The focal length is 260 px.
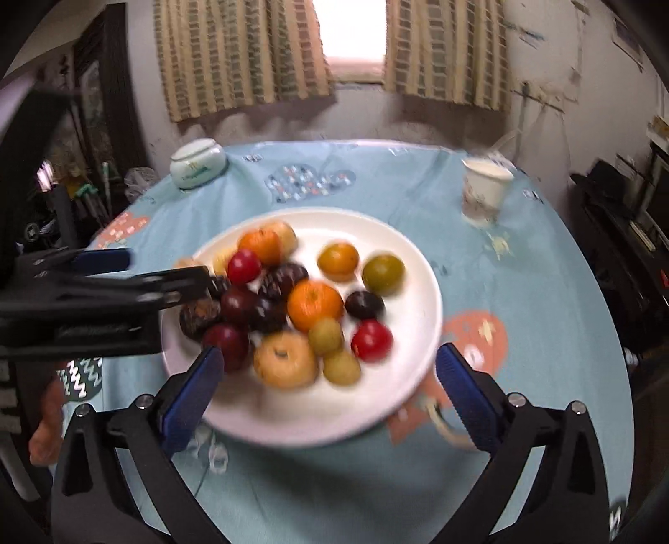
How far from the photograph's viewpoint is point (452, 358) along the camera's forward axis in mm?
94

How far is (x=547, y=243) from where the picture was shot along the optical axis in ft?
0.84

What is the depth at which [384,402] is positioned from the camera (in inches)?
5.83

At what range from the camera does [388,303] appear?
0.23 metres

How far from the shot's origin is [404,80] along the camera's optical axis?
2.257 feet

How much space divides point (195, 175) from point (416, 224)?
45.5cm

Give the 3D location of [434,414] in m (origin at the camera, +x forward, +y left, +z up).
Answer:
(0.160, -0.077, -0.105)

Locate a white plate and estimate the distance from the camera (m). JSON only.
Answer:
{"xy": [422, 268], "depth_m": 0.228}

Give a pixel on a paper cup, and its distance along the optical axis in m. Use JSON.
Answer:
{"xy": [483, 193], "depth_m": 0.276}

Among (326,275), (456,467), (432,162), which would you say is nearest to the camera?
(456,467)

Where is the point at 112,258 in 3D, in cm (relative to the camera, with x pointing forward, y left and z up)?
(14.8, 17.3, 1.2)

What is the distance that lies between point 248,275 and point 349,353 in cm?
10.5

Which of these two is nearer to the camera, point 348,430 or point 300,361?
point 348,430

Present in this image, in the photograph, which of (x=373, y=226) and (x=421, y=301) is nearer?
(x=421, y=301)

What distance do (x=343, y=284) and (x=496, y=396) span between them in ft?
0.64

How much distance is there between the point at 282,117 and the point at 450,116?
714mm

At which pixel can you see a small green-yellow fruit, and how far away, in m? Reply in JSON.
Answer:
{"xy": [325, 336], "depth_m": 0.173}

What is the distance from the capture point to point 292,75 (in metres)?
0.74

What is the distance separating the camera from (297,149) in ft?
1.80

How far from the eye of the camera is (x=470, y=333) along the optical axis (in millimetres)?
205

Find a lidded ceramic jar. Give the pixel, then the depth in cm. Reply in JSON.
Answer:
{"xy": [199, 163], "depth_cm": 45.9}
